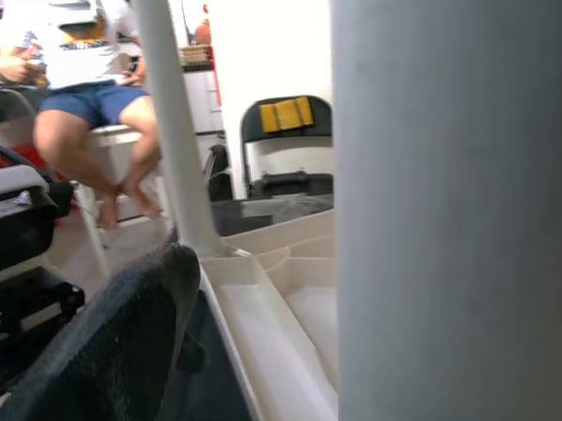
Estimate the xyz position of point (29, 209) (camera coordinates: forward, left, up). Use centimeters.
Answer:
(19.1, 12.6, 0.1)

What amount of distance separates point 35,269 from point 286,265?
0.690 ft

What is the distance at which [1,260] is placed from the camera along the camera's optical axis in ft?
0.654

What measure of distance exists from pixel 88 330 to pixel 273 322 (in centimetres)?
24.3

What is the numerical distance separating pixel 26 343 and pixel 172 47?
27.2cm

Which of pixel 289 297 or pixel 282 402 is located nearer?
pixel 282 402

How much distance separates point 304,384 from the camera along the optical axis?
24.5 centimetres

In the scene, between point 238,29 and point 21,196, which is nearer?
point 21,196

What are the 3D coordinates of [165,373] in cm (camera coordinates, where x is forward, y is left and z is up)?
(7.4, 2.2, -3.2)

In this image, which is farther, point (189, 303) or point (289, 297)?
point (289, 297)

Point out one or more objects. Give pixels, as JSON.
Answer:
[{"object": "dark folding chair", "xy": [285, 136]}, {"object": "seated person", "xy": [89, 84]}]

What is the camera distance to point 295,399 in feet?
0.773

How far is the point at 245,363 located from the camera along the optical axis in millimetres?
268

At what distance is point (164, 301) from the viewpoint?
78 mm

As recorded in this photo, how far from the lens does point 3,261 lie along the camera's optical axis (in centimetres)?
20.0

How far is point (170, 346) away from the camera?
7.9 cm

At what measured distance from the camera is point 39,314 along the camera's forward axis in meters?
0.218

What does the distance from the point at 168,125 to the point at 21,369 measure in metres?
0.234
